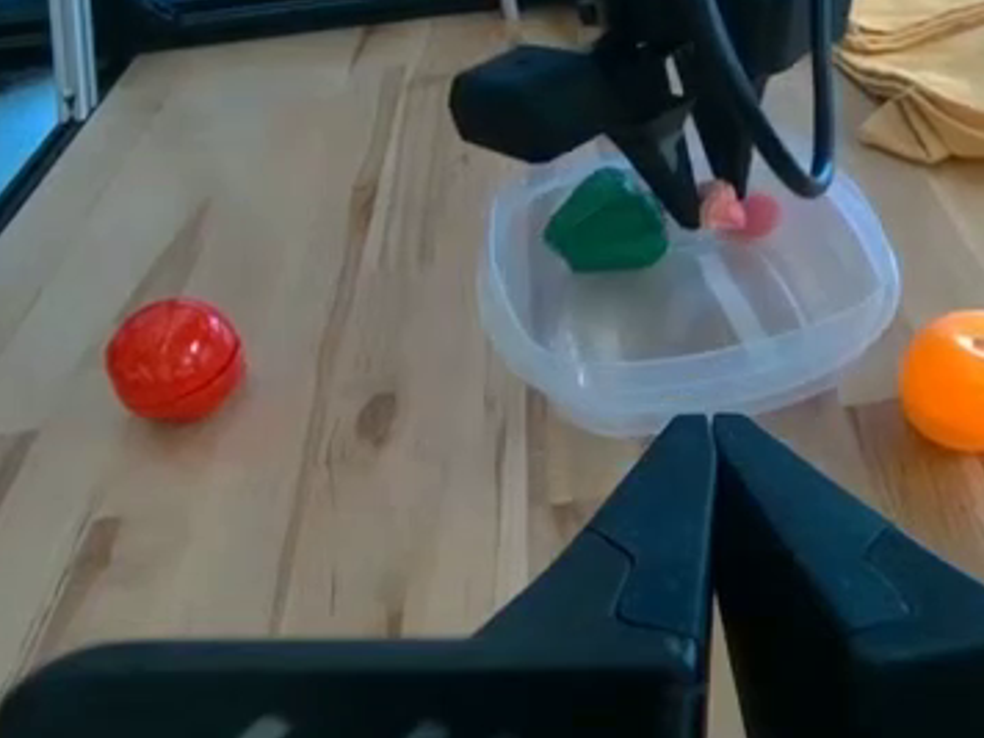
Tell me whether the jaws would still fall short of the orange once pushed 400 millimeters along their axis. no
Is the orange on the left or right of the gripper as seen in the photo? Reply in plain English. Easy: right.
